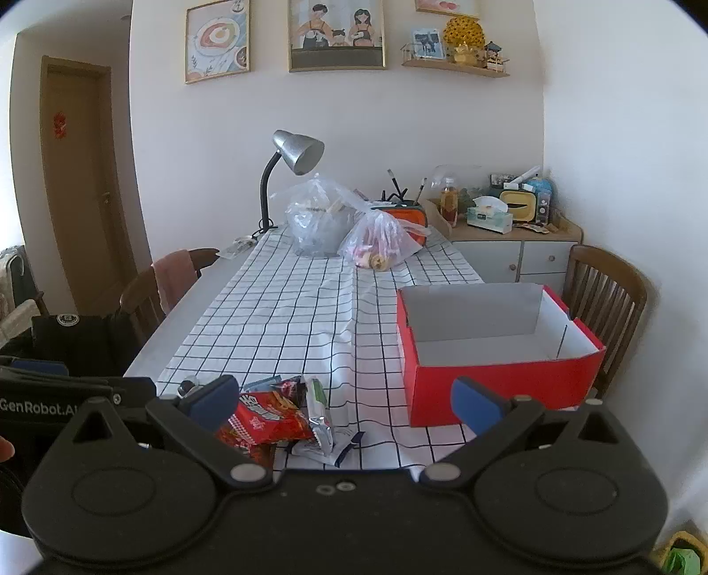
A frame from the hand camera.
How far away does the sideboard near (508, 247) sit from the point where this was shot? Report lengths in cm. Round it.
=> 108 cm.
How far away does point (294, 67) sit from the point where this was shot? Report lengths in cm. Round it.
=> 104 cm.
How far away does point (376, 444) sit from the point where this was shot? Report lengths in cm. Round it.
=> 38 cm.
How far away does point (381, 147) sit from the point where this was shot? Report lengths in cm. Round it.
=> 122 cm.
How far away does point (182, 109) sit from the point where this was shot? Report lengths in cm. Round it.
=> 108 cm.
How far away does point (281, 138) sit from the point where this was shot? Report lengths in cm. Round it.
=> 98 cm.
